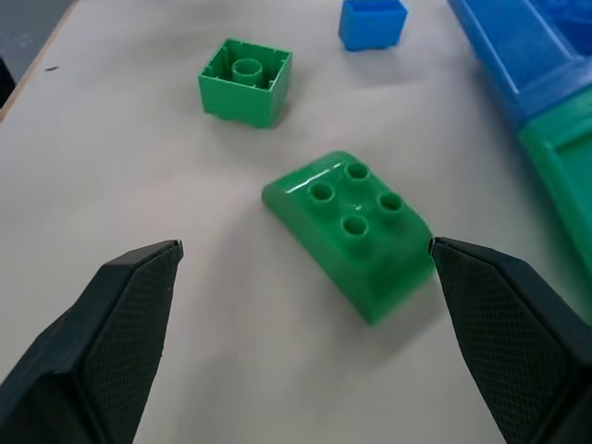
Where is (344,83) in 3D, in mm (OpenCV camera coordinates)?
(27, -70, 186)

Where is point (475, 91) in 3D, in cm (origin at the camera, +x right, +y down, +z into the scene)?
(9.6, -6.8, 18.8)

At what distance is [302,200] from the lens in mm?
123

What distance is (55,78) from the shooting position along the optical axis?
0.17 metres

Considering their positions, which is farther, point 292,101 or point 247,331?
point 292,101

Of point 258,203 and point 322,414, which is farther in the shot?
point 258,203

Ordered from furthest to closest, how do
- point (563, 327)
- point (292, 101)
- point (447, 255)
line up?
point (292, 101) → point (447, 255) → point (563, 327)

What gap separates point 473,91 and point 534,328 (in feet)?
0.53

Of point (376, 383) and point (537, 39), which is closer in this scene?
point (376, 383)

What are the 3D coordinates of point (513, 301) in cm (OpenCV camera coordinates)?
(4.1, 1.5, 6.7)

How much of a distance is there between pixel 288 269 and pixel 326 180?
0.03m

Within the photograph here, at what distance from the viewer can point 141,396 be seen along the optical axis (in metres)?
0.07

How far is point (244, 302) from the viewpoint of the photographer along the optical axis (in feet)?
0.40

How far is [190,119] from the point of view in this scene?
16.5 centimetres

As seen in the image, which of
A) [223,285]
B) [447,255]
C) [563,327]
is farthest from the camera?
[223,285]

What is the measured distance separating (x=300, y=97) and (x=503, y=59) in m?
0.09

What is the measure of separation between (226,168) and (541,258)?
12.6 cm

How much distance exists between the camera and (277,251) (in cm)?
13.2

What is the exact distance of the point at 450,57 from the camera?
0.671ft

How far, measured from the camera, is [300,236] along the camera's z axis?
0.13 metres

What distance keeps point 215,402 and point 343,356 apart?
0.131ft

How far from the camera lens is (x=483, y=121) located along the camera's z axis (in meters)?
0.18

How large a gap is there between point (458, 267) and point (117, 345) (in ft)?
0.25
